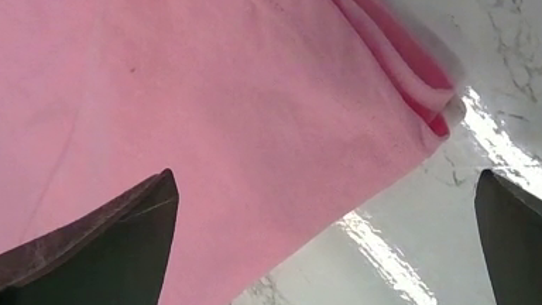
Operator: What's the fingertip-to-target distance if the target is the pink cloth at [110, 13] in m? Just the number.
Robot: 0.135
